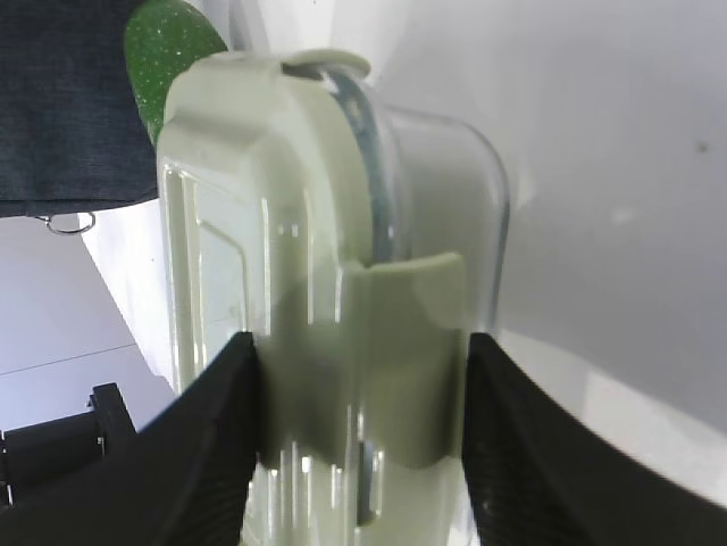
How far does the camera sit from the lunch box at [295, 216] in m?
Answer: 0.098 meters
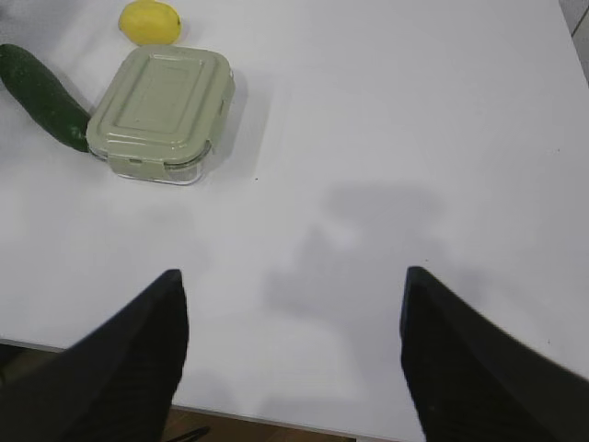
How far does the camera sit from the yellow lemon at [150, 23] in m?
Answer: 0.484 meters
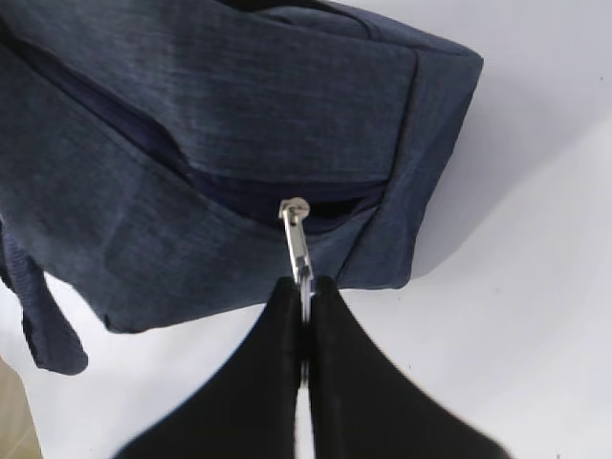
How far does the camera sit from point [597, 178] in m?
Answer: 0.219 meters
